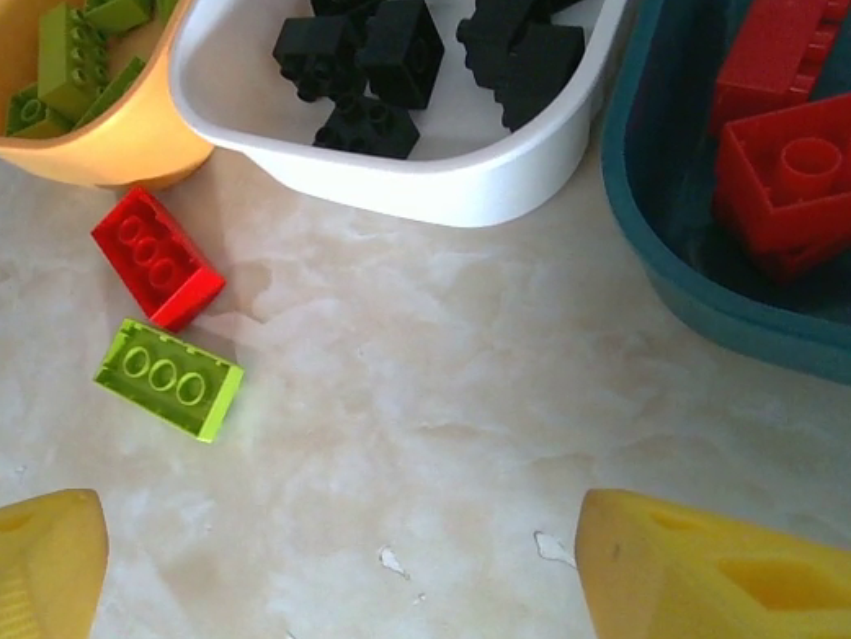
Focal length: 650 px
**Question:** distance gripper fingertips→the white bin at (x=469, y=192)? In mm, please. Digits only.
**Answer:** 132

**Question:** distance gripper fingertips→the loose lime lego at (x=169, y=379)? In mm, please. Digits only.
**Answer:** 184

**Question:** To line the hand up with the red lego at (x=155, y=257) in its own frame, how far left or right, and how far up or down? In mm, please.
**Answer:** left: 78, down: 39

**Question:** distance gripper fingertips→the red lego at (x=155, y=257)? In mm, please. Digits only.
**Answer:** 203

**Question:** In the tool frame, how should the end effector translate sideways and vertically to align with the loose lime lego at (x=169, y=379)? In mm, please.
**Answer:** left: 69, down: 79

